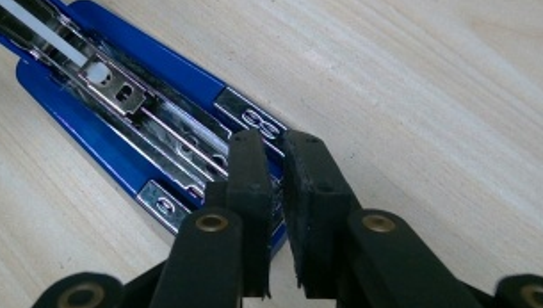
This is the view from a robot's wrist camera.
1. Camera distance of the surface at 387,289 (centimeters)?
6 cm
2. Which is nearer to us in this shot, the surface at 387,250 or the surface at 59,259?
the surface at 387,250
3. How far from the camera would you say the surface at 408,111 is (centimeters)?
15 cm
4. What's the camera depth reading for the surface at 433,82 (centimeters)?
16 cm
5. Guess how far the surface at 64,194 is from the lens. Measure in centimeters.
15 cm
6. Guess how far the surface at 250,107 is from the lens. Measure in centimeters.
14 cm
